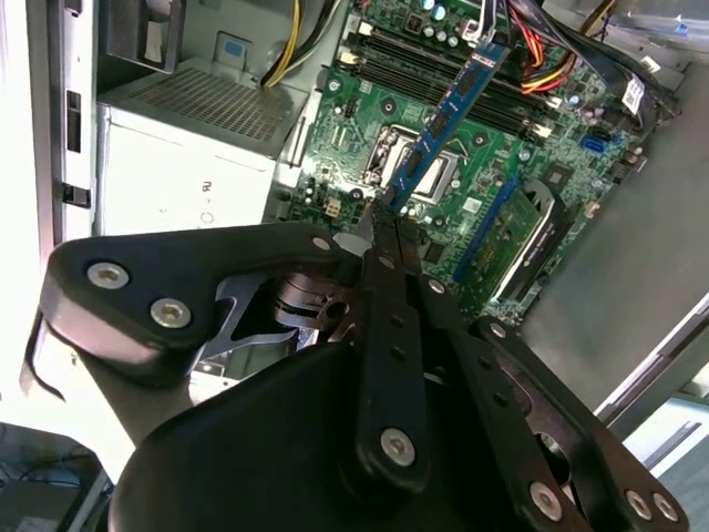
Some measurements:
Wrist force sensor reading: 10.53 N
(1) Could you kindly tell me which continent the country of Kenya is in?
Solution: Kenya is in Africa.
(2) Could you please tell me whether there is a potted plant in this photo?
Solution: No, there is no potted plant in view.
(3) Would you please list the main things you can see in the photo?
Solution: I can see a black robotic gripper, a blue memory module, a green circuit board, bundles of coloured wires and a metal computer case.
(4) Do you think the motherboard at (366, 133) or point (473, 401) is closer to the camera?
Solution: Point (473, 401)
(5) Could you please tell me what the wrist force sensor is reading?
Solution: The wrist force sensor is reading 10.53 N.
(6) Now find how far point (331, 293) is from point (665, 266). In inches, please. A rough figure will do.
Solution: 11 inches
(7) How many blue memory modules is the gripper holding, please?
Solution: The gripper is holding one blue memory module.
